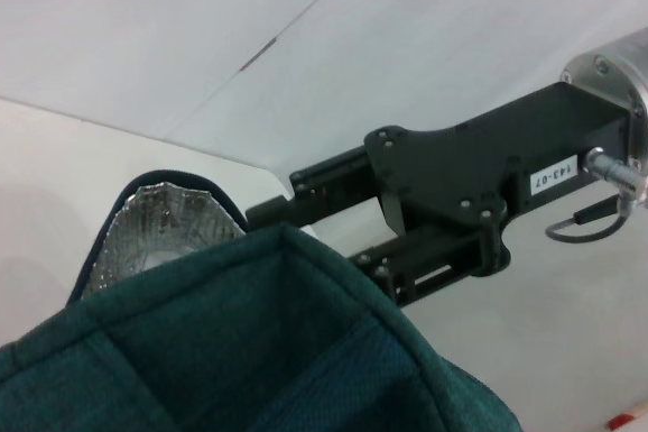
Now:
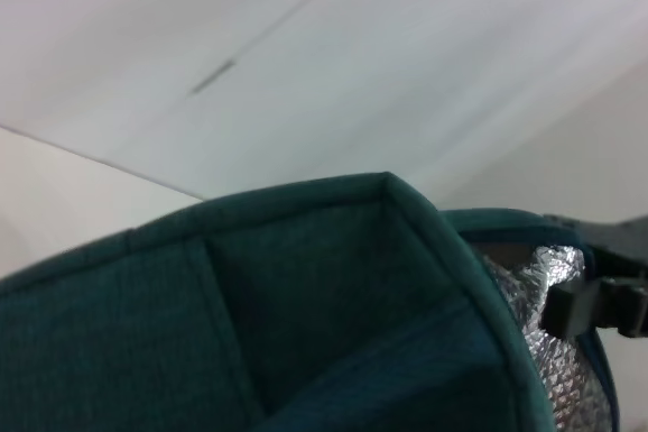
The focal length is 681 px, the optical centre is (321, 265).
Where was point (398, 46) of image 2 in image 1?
[433, 8]
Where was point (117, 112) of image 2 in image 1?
[170, 95]
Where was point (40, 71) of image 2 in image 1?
[101, 65]
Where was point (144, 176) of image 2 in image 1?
[199, 149]
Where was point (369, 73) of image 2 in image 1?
[406, 36]
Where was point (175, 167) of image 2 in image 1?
[227, 139]
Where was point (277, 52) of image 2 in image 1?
[314, 27]
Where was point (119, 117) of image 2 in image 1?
[172, 99]
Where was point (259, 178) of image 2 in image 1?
[307, 143]
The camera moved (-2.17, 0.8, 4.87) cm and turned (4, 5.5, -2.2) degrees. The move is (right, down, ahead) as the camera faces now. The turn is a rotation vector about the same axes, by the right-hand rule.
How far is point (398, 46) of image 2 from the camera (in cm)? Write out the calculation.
Match in image 1: (433, 8)
Lens distortion: small
With the camera's turn undone = (433, 8) rotated by (-4, -5.5, 2.2) degrees = (373, 67)
Parallax in x = 373 - 398 = -25 px
Pixels from centre = 373 - 321 = 52 px
Depth = (focal length * move right - pixels from centre * move ahead) / parallax = (681 * (-2.17) - 52 * 4.87) / (-25) = (-1477.77 - 253.24) / (-25) = -1731.01 / (-25) = 69.2 cm
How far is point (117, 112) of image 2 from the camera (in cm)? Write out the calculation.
Match in image 1: (170, 95)
Lens distortion: small
With the camera's turn undone = (170, 95) rotated by (-4, -5.5, 2.2) degrees = (108, 134)
Parallax in y = 134 - 112 = 22 px
Pixels from centre = 134 - 265 = -131 px
Depth = (focal length * move down - pixels from centre * move ahead) / parallax = (681 * 0.8 - (-131) * 4.87) / 22 = (544.8 - (-637.97)) / 22 = 1182.77 / 22 = 53.8 cm
